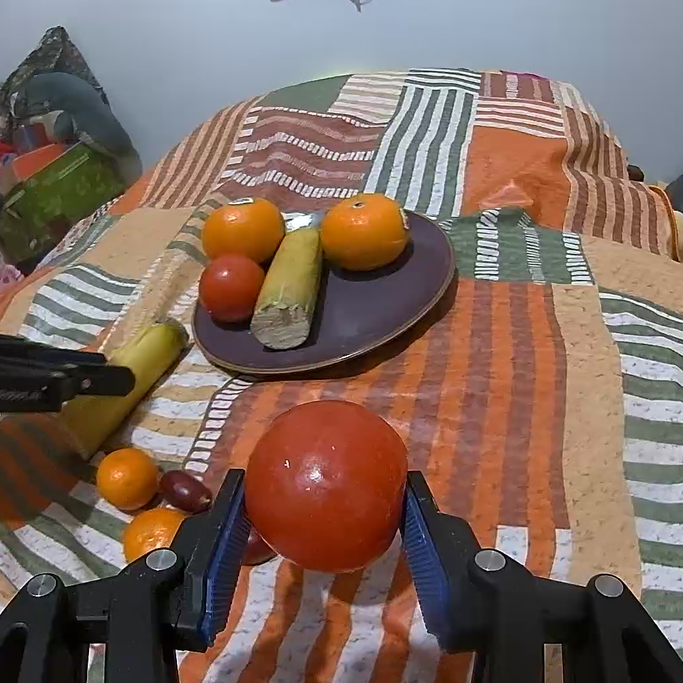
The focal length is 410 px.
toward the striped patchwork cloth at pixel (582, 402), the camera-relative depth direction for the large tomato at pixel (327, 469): farther
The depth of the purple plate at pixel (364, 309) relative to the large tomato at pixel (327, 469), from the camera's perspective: farther.
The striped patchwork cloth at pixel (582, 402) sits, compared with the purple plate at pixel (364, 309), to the right in the photo.
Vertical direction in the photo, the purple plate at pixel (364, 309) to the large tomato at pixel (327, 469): down.
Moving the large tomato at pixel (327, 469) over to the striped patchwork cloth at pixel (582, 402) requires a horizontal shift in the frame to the right.
